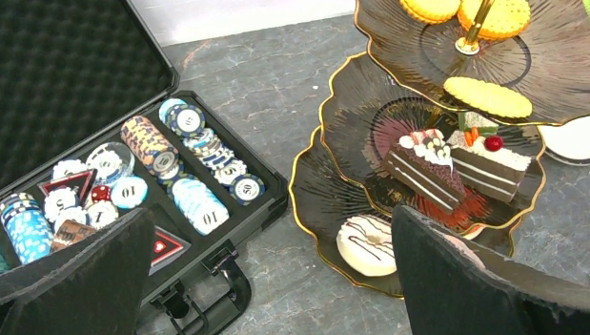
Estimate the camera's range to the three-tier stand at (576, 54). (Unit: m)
The camera is 0.275 m from the three-tier stand at (576, 54).
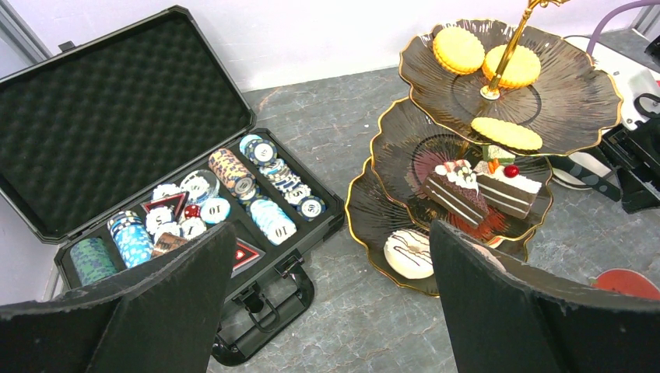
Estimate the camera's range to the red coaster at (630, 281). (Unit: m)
The camera is 0.422 m from the red coaster at (630, 281).
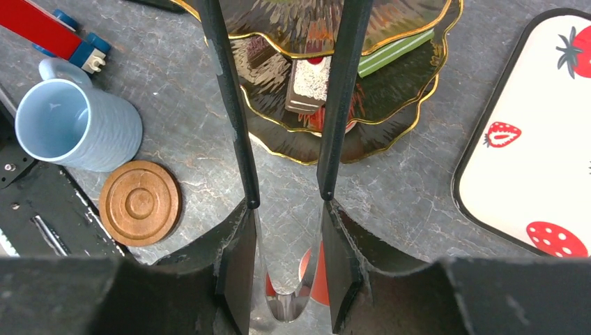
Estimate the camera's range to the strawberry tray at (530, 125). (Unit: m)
The camera is 0.343 m from the strawberry tray at (530, 125).
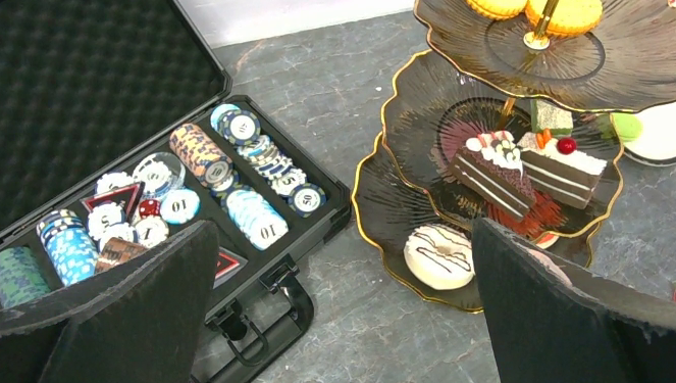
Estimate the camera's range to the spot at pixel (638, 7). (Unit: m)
The camera is 0.277 m from the spot at pixel (638, 7).
